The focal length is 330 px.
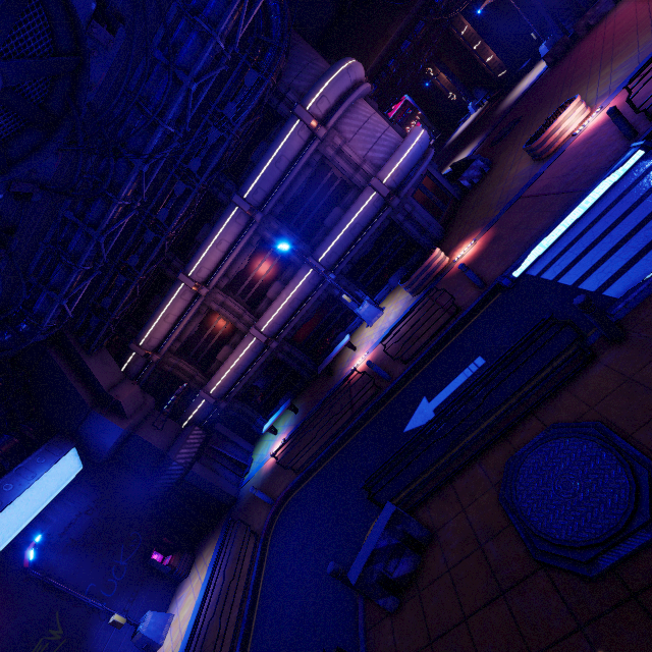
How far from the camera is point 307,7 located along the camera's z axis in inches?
661

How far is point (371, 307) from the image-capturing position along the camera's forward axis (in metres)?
16.8

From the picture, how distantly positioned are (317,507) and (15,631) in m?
11.4

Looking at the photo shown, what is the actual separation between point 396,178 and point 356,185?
2.10m

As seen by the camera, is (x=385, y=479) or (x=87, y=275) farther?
(x=87, y=275)

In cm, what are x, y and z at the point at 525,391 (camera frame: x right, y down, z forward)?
(397, 131, 650)

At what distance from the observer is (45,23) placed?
6.77m

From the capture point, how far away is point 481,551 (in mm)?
5184

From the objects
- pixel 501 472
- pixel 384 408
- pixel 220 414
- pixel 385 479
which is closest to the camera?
pixel 501 472

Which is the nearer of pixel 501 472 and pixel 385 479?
pixel 501 472

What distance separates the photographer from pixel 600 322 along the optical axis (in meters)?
5.48

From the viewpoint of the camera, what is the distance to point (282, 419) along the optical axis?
19.2m

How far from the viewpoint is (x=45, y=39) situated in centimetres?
695

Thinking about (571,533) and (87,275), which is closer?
(571,533)

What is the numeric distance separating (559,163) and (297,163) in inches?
420

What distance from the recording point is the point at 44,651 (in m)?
11.2

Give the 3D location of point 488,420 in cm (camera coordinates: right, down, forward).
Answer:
(351, 203, 704)

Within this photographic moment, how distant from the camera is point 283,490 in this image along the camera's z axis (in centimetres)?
1270

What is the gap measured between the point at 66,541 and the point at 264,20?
2221cm

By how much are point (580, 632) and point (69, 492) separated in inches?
762

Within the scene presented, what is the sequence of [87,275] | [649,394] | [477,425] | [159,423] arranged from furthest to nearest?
[159,423] → [87,275] → [477,425] → [649,394]

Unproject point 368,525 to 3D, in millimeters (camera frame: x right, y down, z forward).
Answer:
(1030, 4852, 7941)

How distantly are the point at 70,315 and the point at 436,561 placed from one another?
1295 cm
